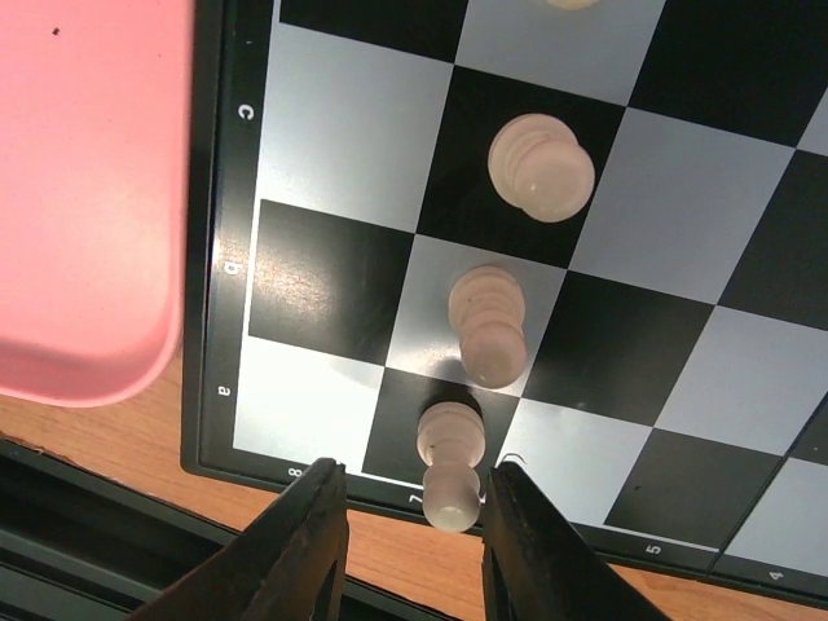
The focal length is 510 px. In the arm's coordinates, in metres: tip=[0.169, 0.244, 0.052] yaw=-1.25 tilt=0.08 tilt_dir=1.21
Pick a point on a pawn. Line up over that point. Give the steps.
Pawn: at (449, 432)
Going straight down, the gripper lands at: (426, 431)
Error right in the image ≈ 0.005 m
Error up in the image ≈ 0.000 m
Image right, in the arm's axes = (cos(yaw), sin(yaw)) = (cos(-1.25), sin(-1.25)) = (0.315, -0.949)
Image up, in the arm's axes = (-sin(yaw), cos(yaw)) = (0.949, 0.315)
Move = error right × image right + error up × image up = 0.005 × (0.315, -0.949) + 0.000 × (0.949, 0.315) = (0.002, -0.005) m
Target = tip + move = (0.169, 0.244) + (0.002, -0.005) = (0.171, 0.239) m
Length of the move = √(0.002² + (-0.005)²) = 0.005 m
Lined up before the move (within 0.02 m)? 0.005 < 0.02, so yes
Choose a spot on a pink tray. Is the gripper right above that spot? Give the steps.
Pink tray: at (93, 71)
Going straight down, the gripper lands at: (426, 431)
Error right in the image ≈ -0.072 m
Error up in the image ≈ 0.073 m
Image right, in the arm's axes = (cos(yaw), sin(yaw)) = (cos(-1.25), sin(-1.25)) = (0.315, -0.949)
Image up, in the arm's axes = (-sin(yaw), cos(yaw)) = (0.949, 0.315)
Move = error right × image right + error up × image up = -0.072 × (0.315, -0.949) + 0.073 × (0.949, 0.315) = (0.047, 0.091) m
Target = tip + move = (0.169, 0.244) + (0.047, 0.091) = (0.216, 0.335) m
Length of the move = √(0.047² + 0.091²) = 0.102 m
Lined up (within 0.02 m)? 0.102 ≥ 0.02, so no
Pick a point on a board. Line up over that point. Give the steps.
Board: at (665, 413)
Going straight down, the gripper lands at: (426, 431)
Error right in the image ≈ 0.054 m
Error up in the image ≈ 0.002 m
Image right, in the arm's axes = (cos(yaw), sin(yaw)) = (cos(-1.25), sin(-1.25)) = (0.315, -0.949)
Image up, in the arm's axes = (-sin(yaw), cos(yaw)) = (0.949, 0.315)
Move = error right × image right + error up × image up = 0.054 × (0.315, -0.949) + 0.002 × (0.949, 0.315) = (0.019, -0.051) m
Target = tip + move = (0.169, 0.244) + (0.019, -0.051) = (0.188, 0.193) m
Length of the move = √(0.019² + (-0.051)²) = 0.054 m
Lined up before the move (within 0.02 m)? 0.054 ≥ 0.02, so no
